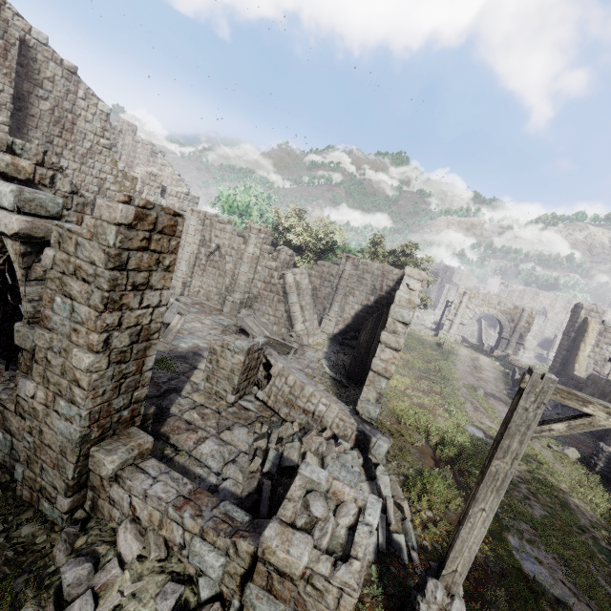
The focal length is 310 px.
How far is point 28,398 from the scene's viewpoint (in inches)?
223

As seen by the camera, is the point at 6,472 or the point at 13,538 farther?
the point at 6,472

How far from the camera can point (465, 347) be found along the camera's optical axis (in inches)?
1286

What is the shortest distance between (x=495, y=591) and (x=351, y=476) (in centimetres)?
343

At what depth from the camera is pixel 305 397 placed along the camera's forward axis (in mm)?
9688

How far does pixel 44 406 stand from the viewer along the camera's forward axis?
17.0ft

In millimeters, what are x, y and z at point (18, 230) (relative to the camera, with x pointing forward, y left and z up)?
(5449, 5117, 1337)

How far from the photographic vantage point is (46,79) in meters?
15.2

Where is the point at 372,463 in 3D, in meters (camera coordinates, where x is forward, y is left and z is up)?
(8.24, -1.82, -4.26)

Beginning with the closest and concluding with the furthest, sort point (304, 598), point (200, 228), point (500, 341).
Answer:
point (304, 598)
point (200, 228)
point (500, 341)

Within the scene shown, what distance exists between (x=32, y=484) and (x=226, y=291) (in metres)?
15.8

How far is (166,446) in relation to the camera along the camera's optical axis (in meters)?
7.41

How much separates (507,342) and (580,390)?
13.0 meters

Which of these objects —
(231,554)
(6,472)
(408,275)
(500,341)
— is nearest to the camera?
(231,554)

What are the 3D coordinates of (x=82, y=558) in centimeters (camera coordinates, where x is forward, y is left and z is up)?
(441, 322, -366)

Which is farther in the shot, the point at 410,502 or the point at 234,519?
the point at 410,502

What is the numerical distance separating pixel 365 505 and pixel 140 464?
4012mm

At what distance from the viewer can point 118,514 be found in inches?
206

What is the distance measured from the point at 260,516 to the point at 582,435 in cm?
1897

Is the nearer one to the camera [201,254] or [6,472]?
[6,472]

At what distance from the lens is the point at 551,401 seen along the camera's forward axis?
64.4 feet

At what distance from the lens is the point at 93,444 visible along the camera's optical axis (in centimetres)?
526

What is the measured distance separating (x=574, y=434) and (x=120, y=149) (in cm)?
4038
